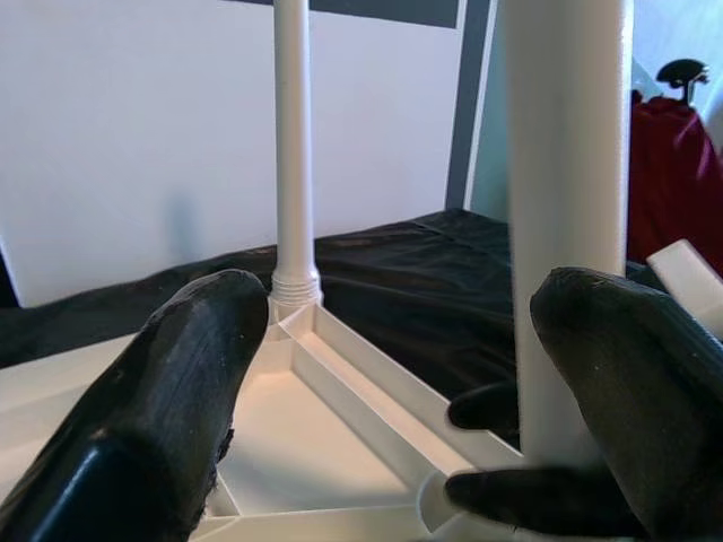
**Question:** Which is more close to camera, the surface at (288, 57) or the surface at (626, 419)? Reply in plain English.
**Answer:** Looks like the surface at (626, 419).

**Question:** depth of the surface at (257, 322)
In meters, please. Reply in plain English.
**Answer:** Roughly 0.090 m.

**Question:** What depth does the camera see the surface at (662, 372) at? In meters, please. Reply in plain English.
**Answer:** It's 0.064 m away.

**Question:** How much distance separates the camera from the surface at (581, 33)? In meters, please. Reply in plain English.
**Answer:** About 0.133 m.

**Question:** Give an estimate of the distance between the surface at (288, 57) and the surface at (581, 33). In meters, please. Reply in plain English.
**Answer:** Close to 0.341 m.

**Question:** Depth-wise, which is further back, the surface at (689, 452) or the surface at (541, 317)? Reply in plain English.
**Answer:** Probably the surface at (541, 317).

